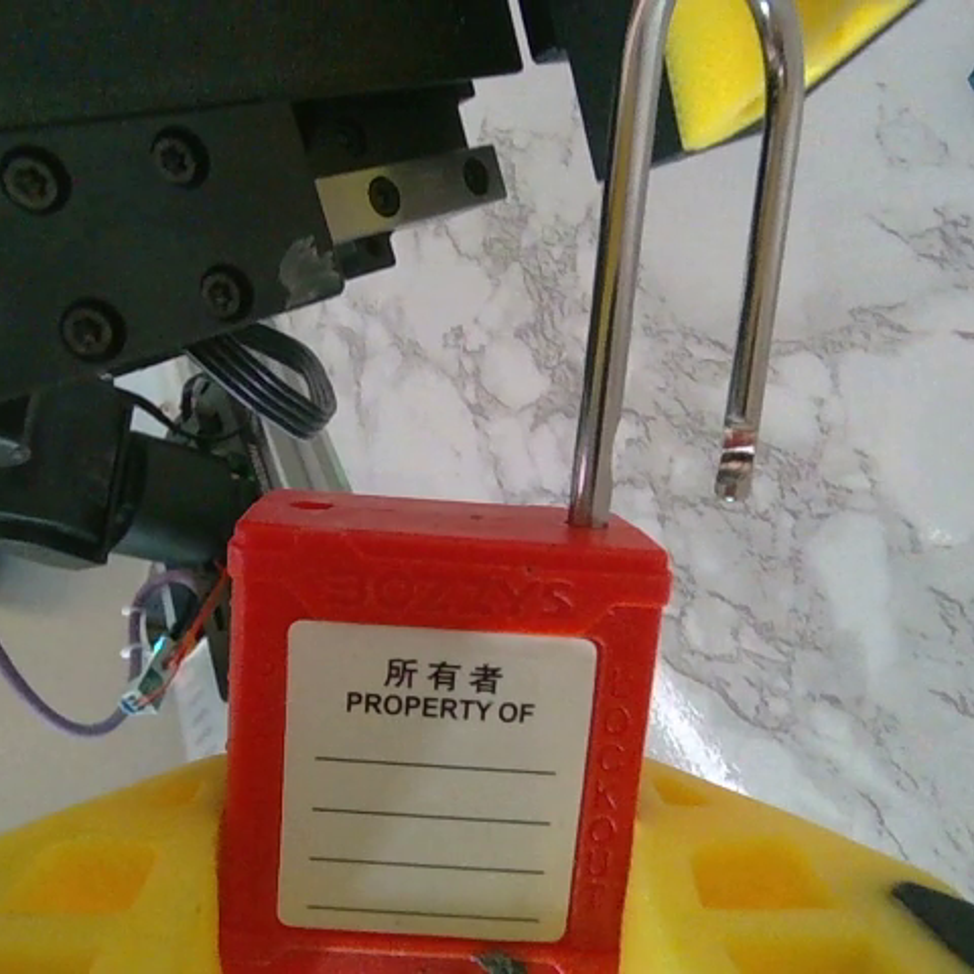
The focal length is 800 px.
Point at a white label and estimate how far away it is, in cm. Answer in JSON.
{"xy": [435, 749], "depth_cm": 6.9}
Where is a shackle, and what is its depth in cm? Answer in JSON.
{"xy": [763, 248], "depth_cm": 8.0}
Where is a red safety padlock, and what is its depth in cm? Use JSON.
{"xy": [443, 670], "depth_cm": 6.8}
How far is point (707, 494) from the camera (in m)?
0.238
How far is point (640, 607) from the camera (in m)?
0.067
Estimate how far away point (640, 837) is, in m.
0.071
